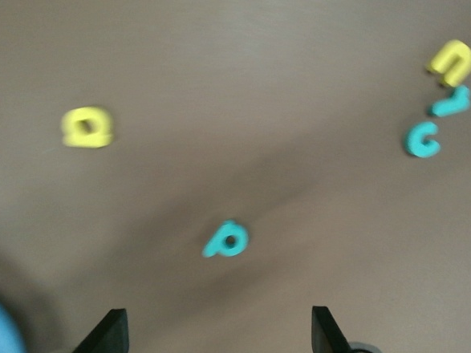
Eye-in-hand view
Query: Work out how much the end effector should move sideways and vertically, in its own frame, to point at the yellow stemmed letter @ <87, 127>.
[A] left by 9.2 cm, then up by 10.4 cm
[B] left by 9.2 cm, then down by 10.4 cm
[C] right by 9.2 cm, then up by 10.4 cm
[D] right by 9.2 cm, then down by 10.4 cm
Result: A
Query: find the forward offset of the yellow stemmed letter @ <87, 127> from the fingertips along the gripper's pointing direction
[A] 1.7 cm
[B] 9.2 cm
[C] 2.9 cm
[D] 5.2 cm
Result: D
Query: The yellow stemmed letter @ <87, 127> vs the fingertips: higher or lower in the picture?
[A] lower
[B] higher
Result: B
